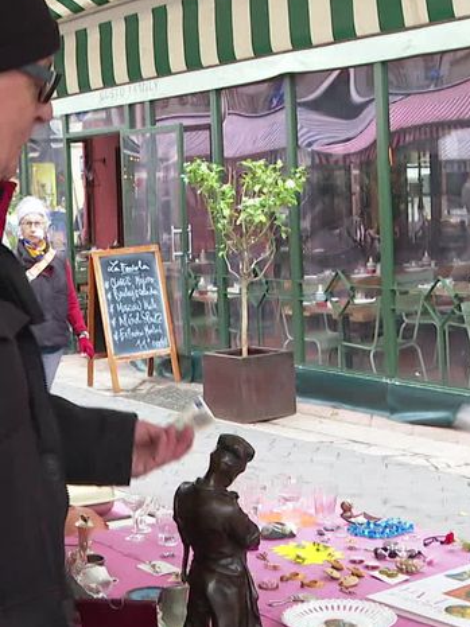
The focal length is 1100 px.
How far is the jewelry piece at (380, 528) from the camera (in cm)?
291.4
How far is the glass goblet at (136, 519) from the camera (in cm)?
305.3
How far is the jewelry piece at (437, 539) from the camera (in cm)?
282.0
